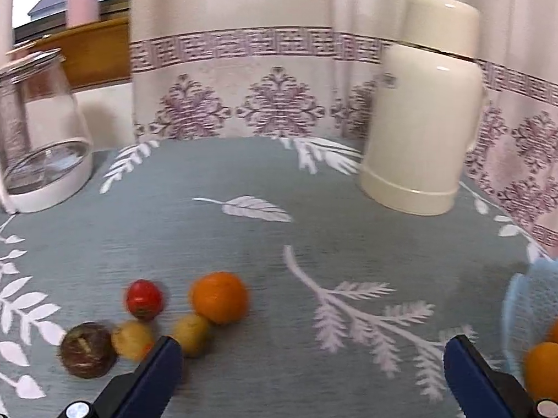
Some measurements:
If the smaller orange at <217, 297> is dragged toward the dark brown fruit at <88, 353>, which side of the smaller orange at <217, 297> leads, left or right? left
If the smaller orange at <217, 297> drifted to the left in the image and the dark brown fruit at <88, 353> didn't move, would the two get closer horizontally? yes
